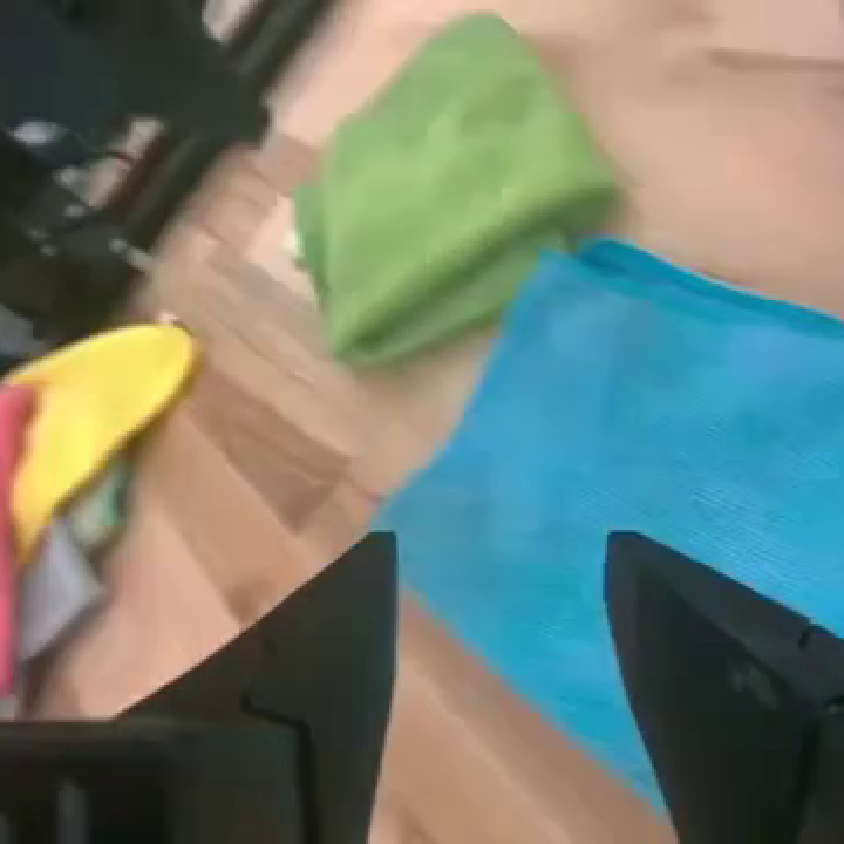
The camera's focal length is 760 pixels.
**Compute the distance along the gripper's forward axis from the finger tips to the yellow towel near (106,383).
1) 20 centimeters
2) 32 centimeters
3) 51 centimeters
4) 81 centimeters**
2

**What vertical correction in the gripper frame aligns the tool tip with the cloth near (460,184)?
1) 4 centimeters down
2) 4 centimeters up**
2

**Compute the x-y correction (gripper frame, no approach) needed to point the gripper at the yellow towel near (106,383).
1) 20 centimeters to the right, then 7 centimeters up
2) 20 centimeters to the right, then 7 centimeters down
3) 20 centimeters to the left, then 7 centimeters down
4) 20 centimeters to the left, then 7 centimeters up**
3

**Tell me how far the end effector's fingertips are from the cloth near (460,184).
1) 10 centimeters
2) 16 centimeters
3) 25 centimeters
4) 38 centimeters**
3

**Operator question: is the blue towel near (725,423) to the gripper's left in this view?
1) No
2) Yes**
1

